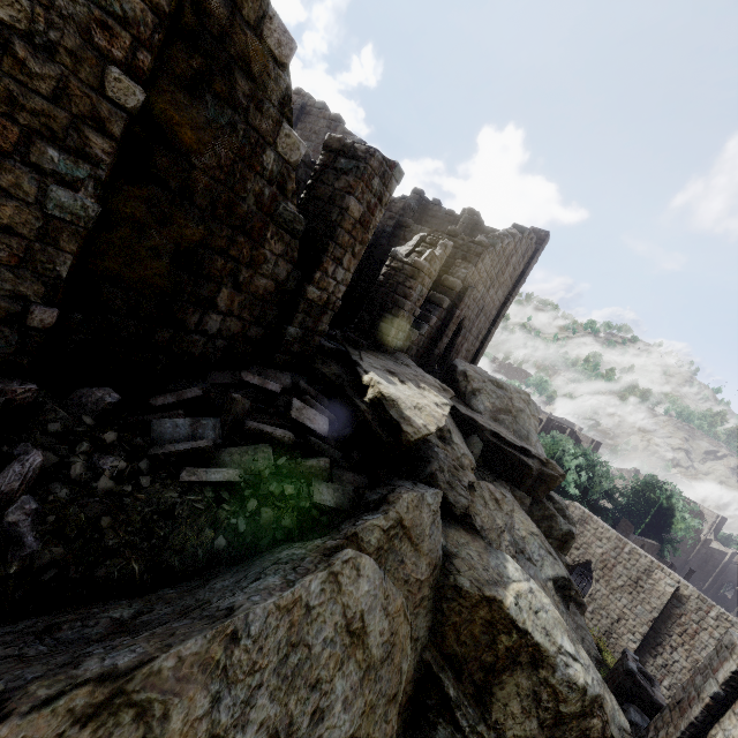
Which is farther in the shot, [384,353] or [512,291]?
[512,291]

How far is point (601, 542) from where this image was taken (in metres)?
26.9

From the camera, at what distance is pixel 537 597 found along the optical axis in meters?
7.41

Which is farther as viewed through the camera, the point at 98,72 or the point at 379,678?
the point at 379,678

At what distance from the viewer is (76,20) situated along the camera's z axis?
11.1ft

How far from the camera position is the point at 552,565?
10.2m

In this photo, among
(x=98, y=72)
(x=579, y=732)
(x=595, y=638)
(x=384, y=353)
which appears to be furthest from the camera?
(x=595, y=638)

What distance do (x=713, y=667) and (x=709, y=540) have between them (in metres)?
75.8

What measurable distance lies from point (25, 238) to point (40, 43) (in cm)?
176

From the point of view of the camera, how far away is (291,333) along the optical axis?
802cm

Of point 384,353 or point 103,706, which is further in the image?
point 384,353

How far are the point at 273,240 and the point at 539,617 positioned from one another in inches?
335

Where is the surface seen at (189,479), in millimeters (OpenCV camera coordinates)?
(-2339, 1436, 4812)

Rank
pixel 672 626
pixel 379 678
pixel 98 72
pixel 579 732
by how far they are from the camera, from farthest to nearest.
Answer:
pixel 672 626 > pixel 579 732 > pixel 379 678 > pixel 98 72

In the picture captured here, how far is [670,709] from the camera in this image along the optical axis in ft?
31.9

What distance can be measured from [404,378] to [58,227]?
7.71m

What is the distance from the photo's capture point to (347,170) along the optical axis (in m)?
7.66

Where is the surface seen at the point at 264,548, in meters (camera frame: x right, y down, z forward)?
(-1.43, 2.46, 5.05)

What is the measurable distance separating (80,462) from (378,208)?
7.25m

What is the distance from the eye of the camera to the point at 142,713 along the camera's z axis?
2393mm

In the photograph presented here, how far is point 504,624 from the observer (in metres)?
6.34

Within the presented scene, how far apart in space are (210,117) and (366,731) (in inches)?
303

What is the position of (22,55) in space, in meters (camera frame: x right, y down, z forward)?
(-3.05, -2.75, 3.24)
